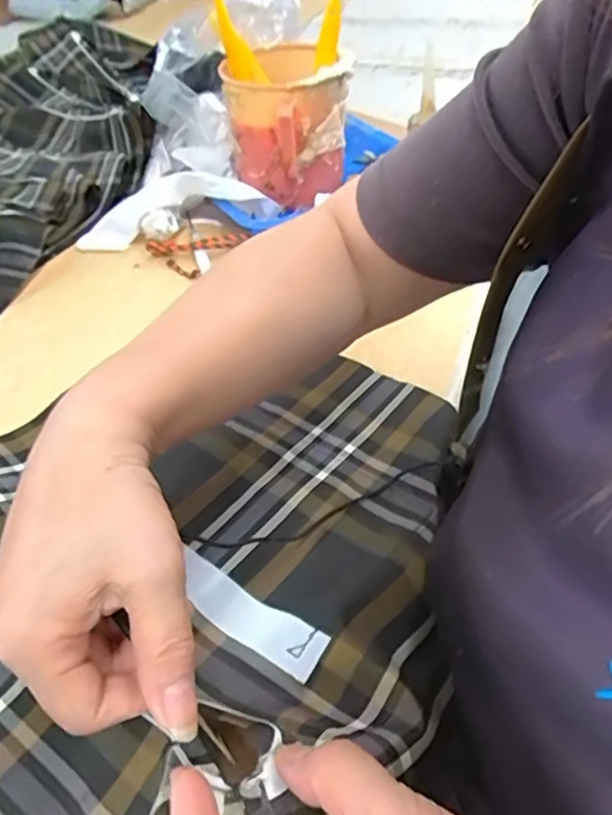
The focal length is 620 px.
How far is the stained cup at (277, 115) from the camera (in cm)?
61.4
